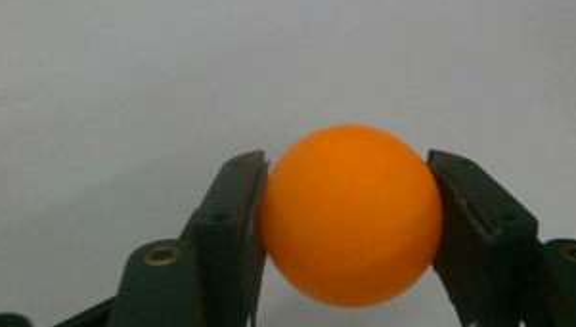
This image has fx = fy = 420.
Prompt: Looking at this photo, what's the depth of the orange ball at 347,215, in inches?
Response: approximately 2.7 inches

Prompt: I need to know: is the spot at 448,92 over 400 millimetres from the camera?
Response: nope

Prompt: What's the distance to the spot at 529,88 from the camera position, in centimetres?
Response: approximately 24.8 centimetres

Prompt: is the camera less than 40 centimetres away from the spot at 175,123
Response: yep

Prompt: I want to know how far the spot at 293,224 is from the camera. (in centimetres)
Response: approximately 7.7 centimetres

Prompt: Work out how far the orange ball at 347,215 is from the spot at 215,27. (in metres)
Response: approximately 0.190 metres

